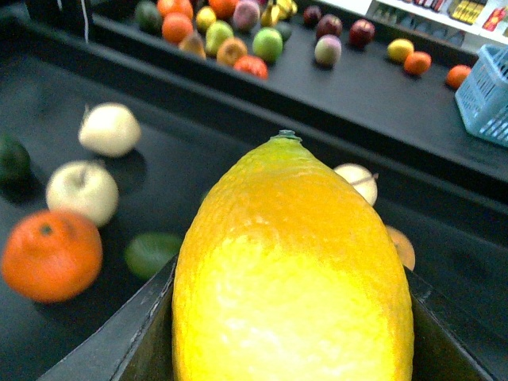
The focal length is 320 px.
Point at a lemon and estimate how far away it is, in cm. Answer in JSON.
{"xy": [284, 298], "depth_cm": 6.0}
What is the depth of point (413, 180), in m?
0.559
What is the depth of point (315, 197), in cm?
7.1
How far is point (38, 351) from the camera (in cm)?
31.9
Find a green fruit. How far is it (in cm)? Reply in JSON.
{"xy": [151, 250], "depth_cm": 37.1}
